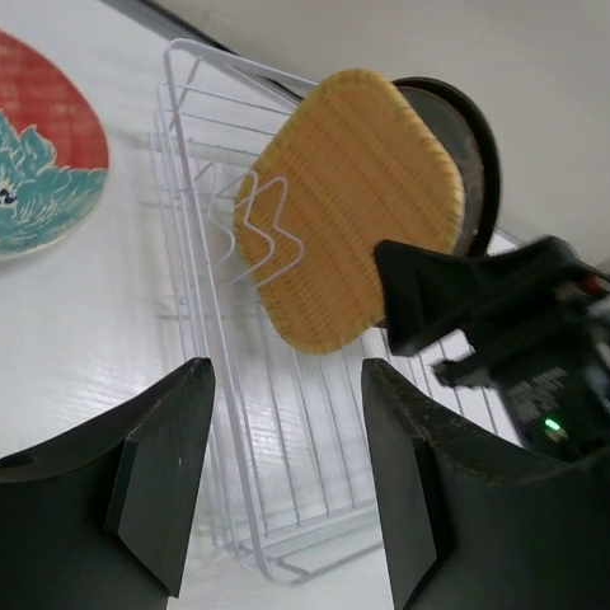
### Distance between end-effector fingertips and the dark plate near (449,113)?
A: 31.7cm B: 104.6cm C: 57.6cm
A

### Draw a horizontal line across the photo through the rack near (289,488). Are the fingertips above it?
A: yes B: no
A

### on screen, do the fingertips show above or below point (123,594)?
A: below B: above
B

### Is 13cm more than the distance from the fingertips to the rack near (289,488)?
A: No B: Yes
A

